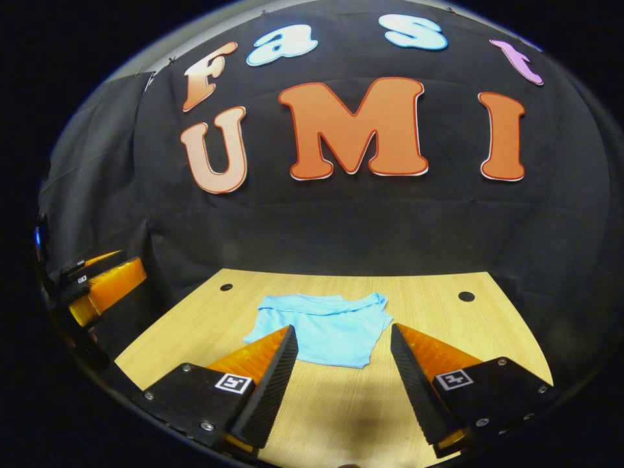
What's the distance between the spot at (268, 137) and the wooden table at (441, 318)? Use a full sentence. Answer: The real-world distance between the spot at (268, 137) and the wooden table at (441, 318) is approximately 70.2 cm.
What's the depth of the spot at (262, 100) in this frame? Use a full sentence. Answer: The image puts the spot at (262, 100) at a depth of 46.3 cm.
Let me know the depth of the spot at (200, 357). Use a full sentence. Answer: The spot at (200, 357) has a depth from the camera of 36.6 cm.
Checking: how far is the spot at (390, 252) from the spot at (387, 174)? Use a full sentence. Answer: Between the spot at (390, 252) and the spot at (387, 174), the distance is 27.4 cm.
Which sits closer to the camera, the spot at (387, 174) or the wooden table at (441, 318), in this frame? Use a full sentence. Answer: Between the wooden table at (441, 318) and the spot at (387, 174), the nearer to the camera turns out to be the wooden table at (441, 318).
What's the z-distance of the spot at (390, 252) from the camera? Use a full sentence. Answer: Along the camera's viewing axis, the spot at (390, 252) is 61.2 cm out.
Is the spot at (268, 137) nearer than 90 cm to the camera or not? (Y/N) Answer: Y
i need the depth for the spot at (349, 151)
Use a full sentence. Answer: The spot at (349, 151) has a depth from the camera of 48.5 cm.
